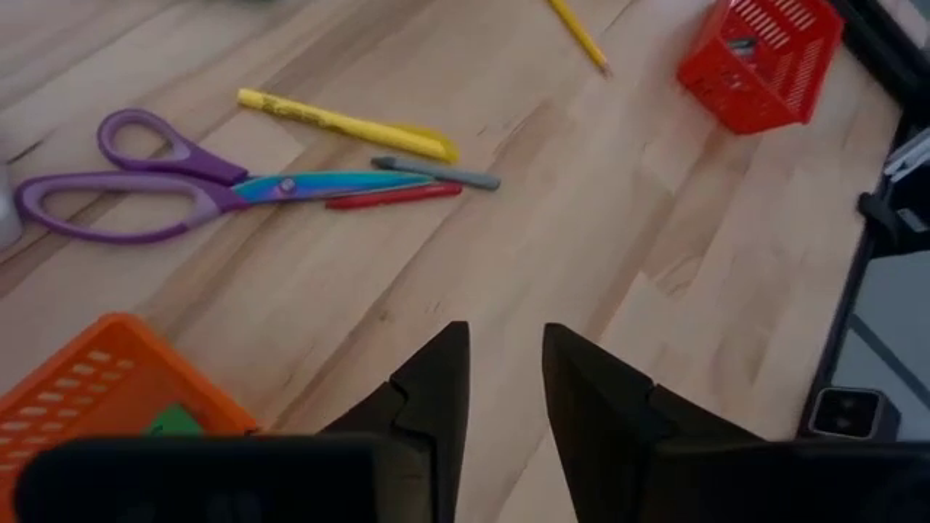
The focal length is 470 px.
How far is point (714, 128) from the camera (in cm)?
43.0
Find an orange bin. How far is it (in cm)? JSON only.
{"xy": [114, 378], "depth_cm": 21.9}
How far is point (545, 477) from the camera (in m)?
0.300
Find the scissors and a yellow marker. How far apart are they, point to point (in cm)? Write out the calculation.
Scissors: at (192, 173), depth ≈ 25.5 cm
Yellow marker: at (417, 140), depth ≈ 30.6 cm
Gap across the image ≈ 12.2 cm
Depth gap = 30.6 - 25.5 = 5.1 cm
Total distance = √(gap across the image² + depth gap²) = √(12.2² + 5.1²) = 13.2 cm
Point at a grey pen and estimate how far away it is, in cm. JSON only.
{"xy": [480, 180], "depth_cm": 32.1}
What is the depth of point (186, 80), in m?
0.271
